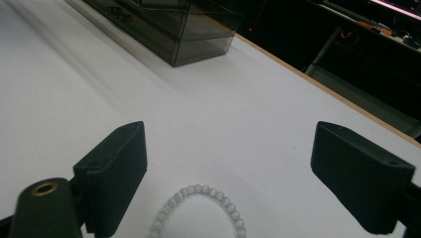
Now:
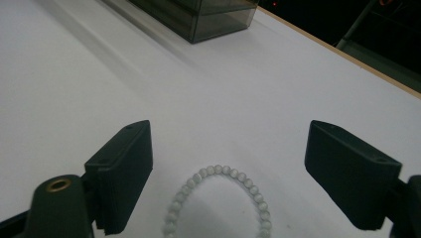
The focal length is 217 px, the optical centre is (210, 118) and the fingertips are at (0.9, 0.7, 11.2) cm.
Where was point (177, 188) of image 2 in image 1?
[159, 207]
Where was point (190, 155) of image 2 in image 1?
[171, 174]
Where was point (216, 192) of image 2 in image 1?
[196, 211]
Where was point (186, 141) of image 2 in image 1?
[167, 161]
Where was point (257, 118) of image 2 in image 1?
[235, 139]
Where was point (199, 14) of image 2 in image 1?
[181, 40]
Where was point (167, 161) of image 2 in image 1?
[148, 180]
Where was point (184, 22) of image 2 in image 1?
[166, 47]
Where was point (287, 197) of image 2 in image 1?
[262, 214]
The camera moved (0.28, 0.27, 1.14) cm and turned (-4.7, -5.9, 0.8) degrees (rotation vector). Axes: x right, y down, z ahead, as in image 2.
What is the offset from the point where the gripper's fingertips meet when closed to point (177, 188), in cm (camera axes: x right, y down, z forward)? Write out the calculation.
In image 1: (159, 207)
Lens distortion: small
Corrected for the turn = (159, 207) rotated by (4.7, 5.9, -0.8) degrees = (184, 186)
Disparity in x = 184 − 177 = 7 px, too small to triangulate
Depth by eye ≈ 13.2 cm
Right of the camera = (x − centre x) × depth / focal length = (177 − 210) × 13.2 / 217 = -2.0 cm
Down from the camera = (y − centre y) × depth / focal length = (188 − 118) × 13.2 / 217 = 4.3 cm
From the fingertips = (right, down, depth) − fingertips = (-2.0, 4.3, 13.2) − (0.9, 0.7, 11.2) = (-2.9, 3.6, 2.0) cm
Would closing now pinch that exact spot? no
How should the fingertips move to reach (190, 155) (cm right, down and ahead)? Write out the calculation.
In image 1: (171, 174)
Lens distortion: small
Corrected for the turn = (171, 174) rotated by (4.7, 5.9, -0.8) degrees = (195, 155)
Disparity in x = 195 − 190 = 5 px, too small to triangulate
Depth by eye ≈ 15.1 cm
Right of the camera = (x − centre x) × depth / focal length = (190 − 210) × 15.1 / 217 = -1.4 cm
Down from the camera = (y − centre y) × depth / focal length = (155 − 118) × 15.1 / 217 = 2.6 cm
From the fingertips = (right, down, depth) − fingertips = (-1.4, 2.6, 15.1) − (0.9, 0.7, 11.2) = (-2.3, 1.9, 3.9) cm
Would closing now pinch that exact spot? no
